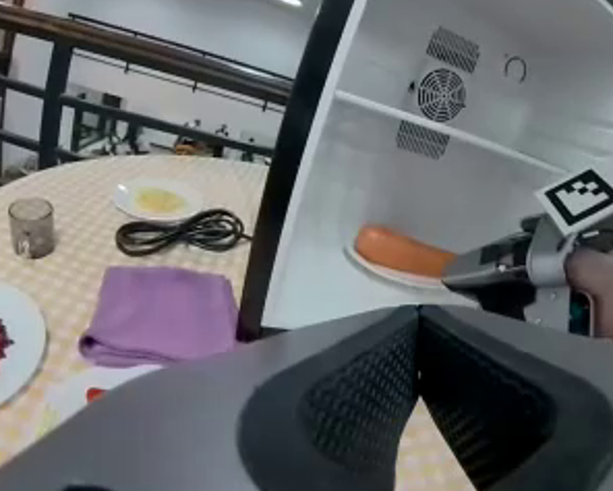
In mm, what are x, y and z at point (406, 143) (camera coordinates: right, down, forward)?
(136, -140, 407)

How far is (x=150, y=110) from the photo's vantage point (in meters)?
4.078

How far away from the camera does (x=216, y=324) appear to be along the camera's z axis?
313 mm

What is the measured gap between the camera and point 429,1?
277 millimetres

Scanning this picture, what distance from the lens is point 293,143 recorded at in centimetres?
20.1

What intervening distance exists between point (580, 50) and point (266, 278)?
0.432m

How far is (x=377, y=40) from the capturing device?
0.324m

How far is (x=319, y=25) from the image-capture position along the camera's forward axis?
0.164 metres

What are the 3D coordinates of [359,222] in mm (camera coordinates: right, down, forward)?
(75, -32, 456)

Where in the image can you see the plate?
[380, 270]

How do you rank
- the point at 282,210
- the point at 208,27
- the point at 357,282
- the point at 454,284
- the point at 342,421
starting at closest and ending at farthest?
the point at 342,421
the point at 282,210
the point at 454,284
the point at 357,282
the point at 208,27

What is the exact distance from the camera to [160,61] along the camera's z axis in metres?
0.795

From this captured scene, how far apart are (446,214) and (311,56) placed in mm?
372

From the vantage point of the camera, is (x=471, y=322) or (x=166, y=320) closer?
(x=471, y=322)

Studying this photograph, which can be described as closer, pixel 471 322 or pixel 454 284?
pixel 471 322

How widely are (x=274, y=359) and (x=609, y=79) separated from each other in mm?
437

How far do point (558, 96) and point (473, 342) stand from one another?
442 mm

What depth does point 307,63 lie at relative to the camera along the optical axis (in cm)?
17.6
